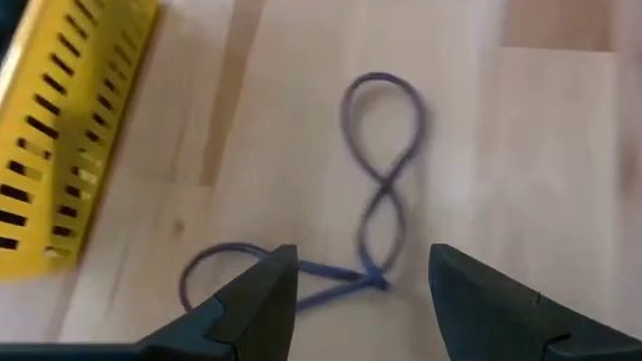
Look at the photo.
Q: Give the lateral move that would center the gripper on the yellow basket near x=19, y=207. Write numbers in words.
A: Left by one hundred two millimetres.
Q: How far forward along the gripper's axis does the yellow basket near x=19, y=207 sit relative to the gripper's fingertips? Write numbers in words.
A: Twelve millimetres.
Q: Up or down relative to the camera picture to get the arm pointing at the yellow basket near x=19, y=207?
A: Up.
